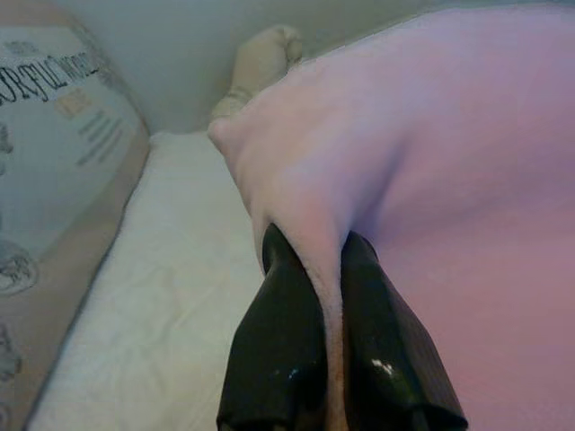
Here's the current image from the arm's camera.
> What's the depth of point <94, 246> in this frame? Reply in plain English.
Along the camera's viewing axis, point <94, 246> is 57.3 centimetres out.
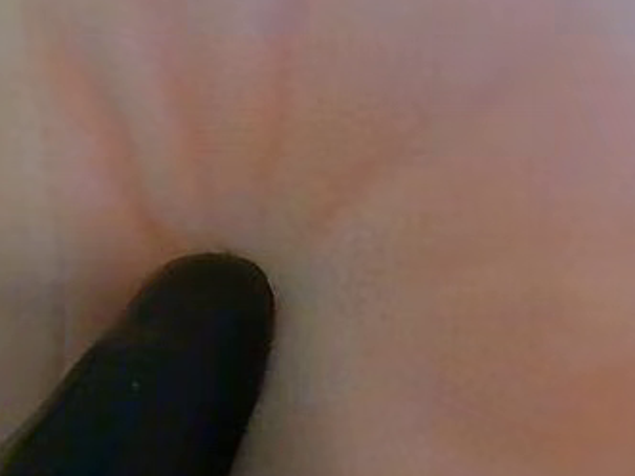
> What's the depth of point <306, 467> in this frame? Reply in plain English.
Along the camera's viewing axis, point <306, 467> is 9.2 centimetres out.
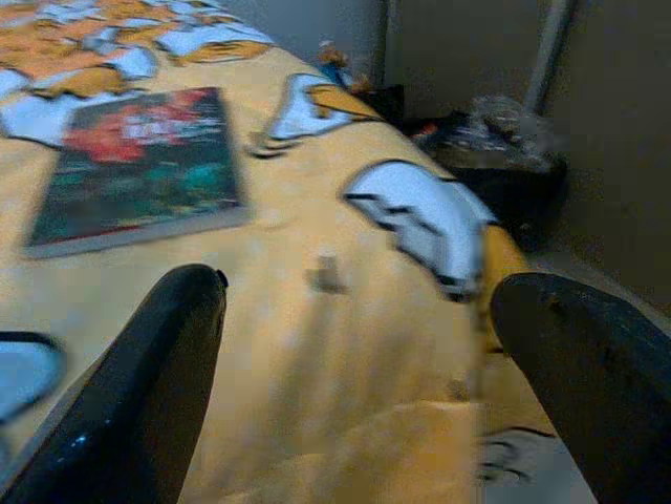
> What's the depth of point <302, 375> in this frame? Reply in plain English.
Along the camera's viewing axis, point <302, 375> is 25.6 centimetres out.
